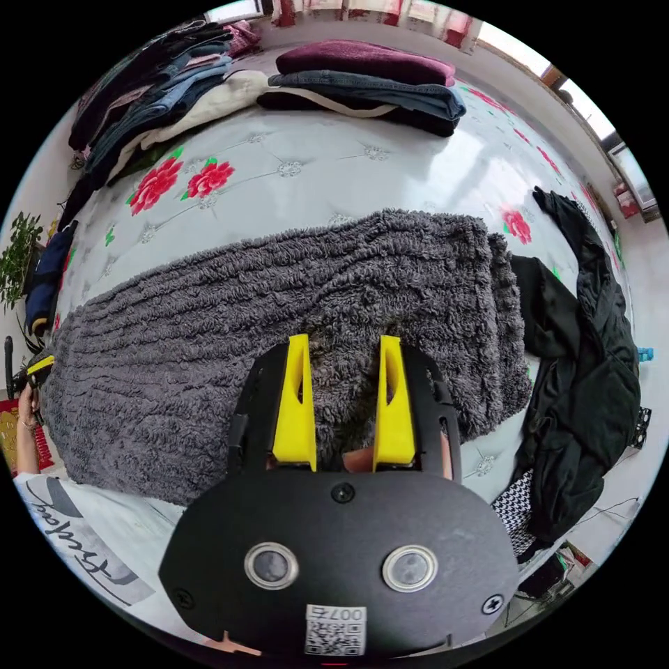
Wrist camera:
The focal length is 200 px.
Give me the range from the camera to the surface at <207, 332>. Give it in centimeters. Answer in a sentence.
The picture puts the surface at <207, 332> at a depth of 14.1 cm.
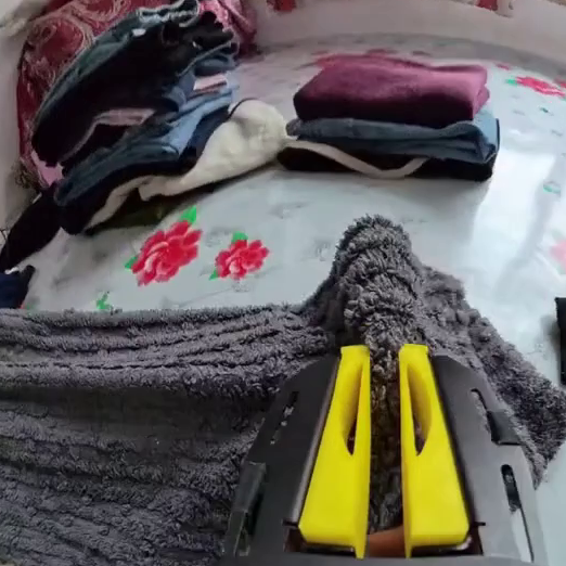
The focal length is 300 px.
Give me the range from the camera to the surface at <412, 170>. Give it in centimeters. Answer in a sentence.
The picture puts the surface at <412, 170> at a depth of 46.1 cm.
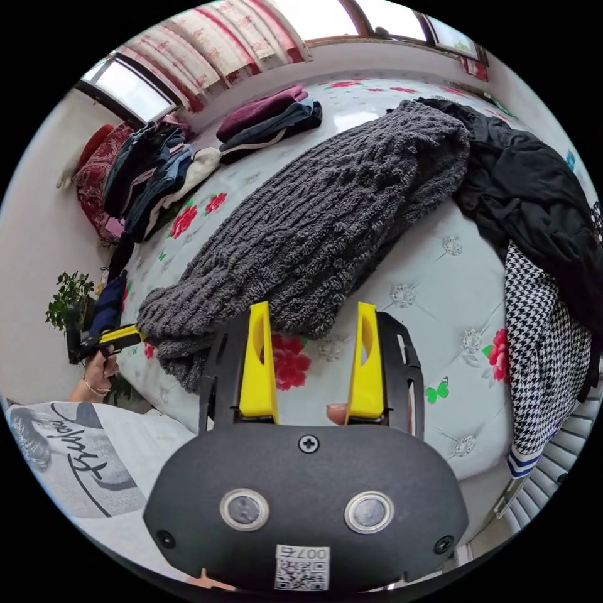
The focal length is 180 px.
Give me the range from the camera to the surface at <432, 212>. Give it in centimeters. Answer in a sentence.
The picture puts the surface at <432, 212> at a depth of 20.4 cm.
